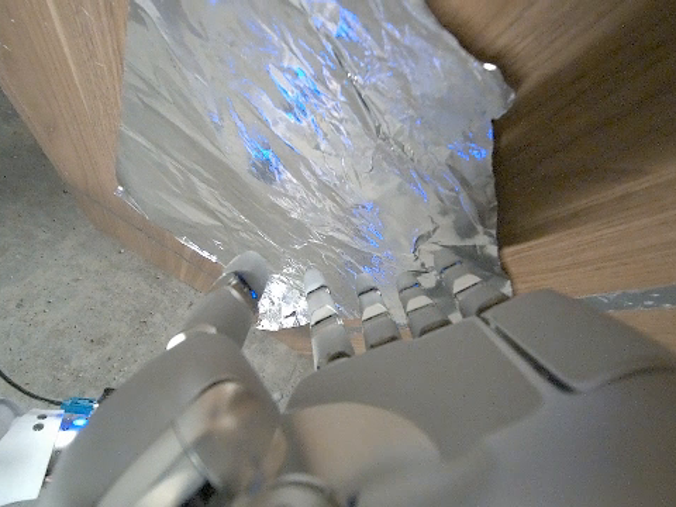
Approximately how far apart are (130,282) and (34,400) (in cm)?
25.9

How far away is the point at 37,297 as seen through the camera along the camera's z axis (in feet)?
2.162

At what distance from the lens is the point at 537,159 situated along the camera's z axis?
0.472ft

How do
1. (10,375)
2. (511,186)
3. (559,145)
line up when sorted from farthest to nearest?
(10,375) > (511,186) > (559,145)

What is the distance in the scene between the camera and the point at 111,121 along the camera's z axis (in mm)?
299

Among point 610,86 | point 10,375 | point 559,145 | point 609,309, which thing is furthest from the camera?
point 10,375

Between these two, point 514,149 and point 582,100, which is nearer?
point 582,100

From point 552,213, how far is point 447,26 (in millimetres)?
102

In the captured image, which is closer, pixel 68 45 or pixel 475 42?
pixel 475 42

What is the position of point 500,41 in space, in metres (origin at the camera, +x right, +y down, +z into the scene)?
(0.060, -0.072, 0.116)

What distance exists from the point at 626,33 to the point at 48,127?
0.513m

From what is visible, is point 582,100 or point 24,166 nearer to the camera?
point 582,100

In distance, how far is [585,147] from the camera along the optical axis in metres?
0.130

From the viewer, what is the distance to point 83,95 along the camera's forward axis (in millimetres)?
283

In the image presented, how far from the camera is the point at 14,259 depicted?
2.158ft

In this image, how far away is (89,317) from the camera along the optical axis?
2.263 ft

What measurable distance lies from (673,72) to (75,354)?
0.901m

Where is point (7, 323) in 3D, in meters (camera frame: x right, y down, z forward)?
(-0.651, 0.127, 0.628)

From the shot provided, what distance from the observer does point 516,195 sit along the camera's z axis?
163 millimetres

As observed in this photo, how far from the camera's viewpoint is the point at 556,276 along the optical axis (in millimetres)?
196

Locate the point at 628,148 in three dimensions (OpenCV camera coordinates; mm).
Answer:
(116, -38, 123)

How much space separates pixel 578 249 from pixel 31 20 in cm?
38.8

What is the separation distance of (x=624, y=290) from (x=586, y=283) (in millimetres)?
18
